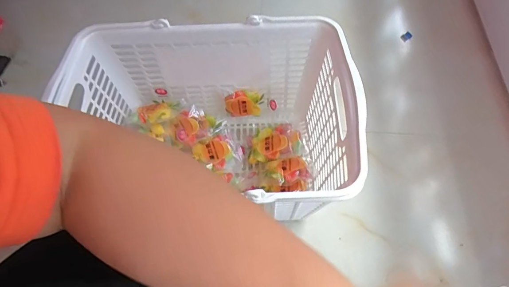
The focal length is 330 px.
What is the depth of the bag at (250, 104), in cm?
64.8
